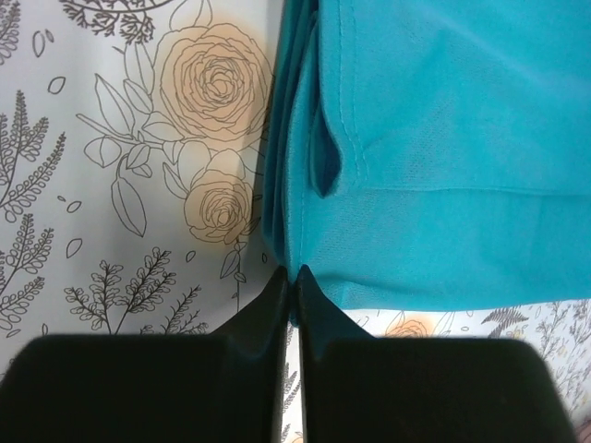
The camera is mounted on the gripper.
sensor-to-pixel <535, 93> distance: 191mm
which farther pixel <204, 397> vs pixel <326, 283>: Pixel <326, 283>
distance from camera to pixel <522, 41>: 176mm
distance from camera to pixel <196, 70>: 114mm
